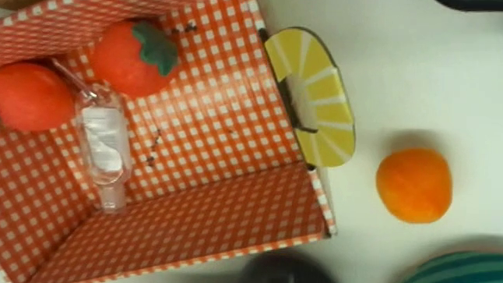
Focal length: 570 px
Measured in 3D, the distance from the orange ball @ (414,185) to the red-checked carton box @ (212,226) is 14 centimeters.
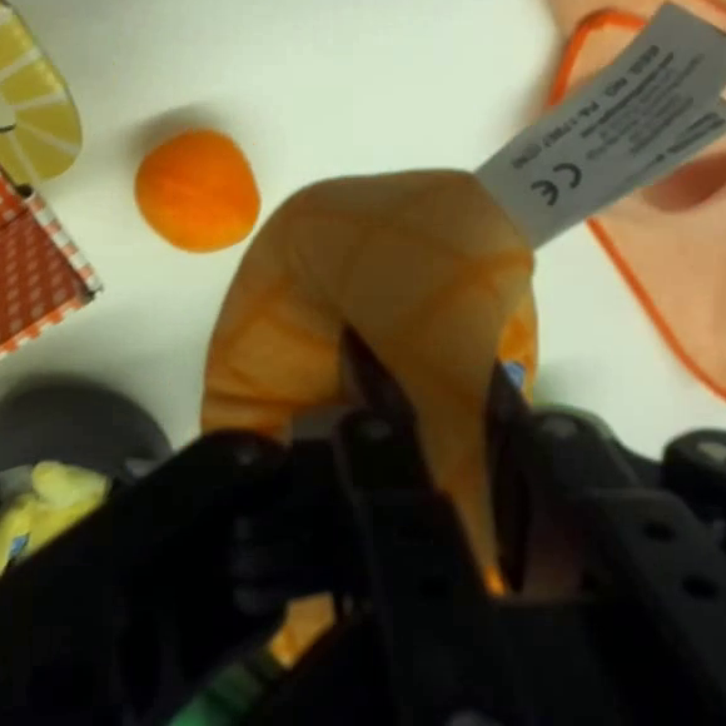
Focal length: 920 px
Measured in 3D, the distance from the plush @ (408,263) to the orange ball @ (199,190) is 25 centimeters.
